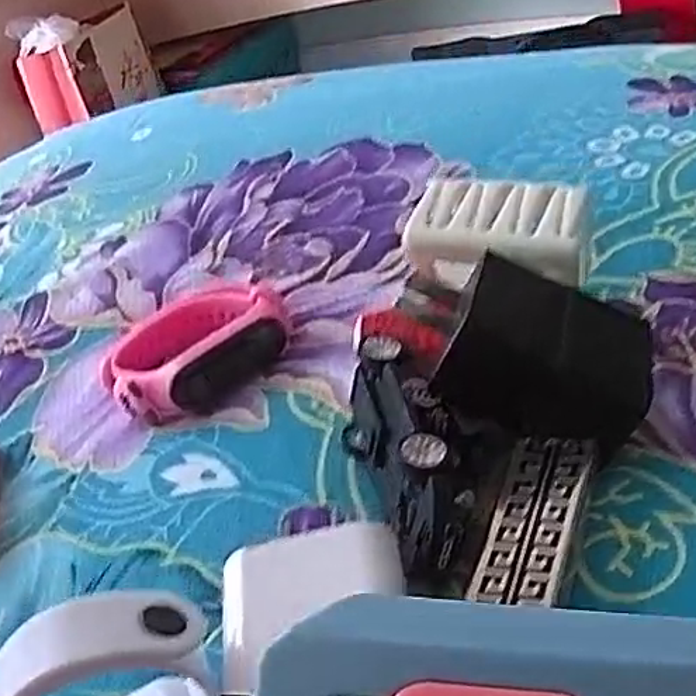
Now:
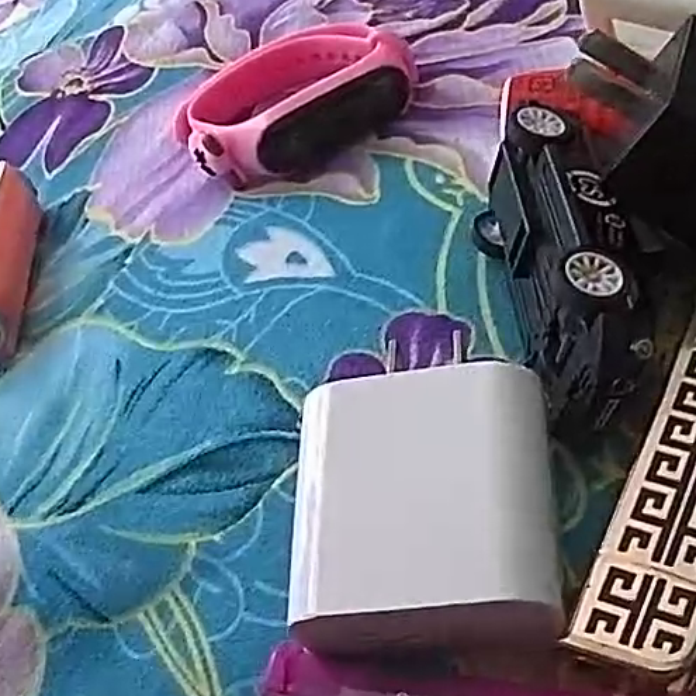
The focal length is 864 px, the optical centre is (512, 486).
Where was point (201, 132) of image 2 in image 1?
[124, 379]
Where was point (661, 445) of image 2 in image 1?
[487, 570]
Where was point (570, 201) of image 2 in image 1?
[405, 404]
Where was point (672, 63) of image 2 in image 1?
[470, 292]
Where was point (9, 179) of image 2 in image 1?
out of view
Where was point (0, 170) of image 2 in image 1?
out of view
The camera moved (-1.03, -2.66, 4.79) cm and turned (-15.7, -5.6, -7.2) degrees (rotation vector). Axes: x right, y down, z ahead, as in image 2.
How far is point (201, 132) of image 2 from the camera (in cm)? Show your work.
Same point in image 1: (124, 379)
Lens distortion: too large to triangulate
Estimated depth ≈ 20.7 cm
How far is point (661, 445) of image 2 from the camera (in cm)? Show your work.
Same point in image 1: (487, 570)
Lens distortion: small
Without the rotation = (487, 570) rotated by (15.7, 5.6, 7.2) degrees = (577, 333)
Disparity in y = 333 − 445 = -112 px
Pixels from centre = 333 − 486 = -153 px
Depth = (focal length × move down − pixels from centre × move ahead) ÷ disparity = (864 × (-2.66) − (-153) × 4.79) ÷ (-112) = (-2298.24 − (-732.87)) ÷ (-112) = -1565.37 ÷ (-112) = 14.0 cm
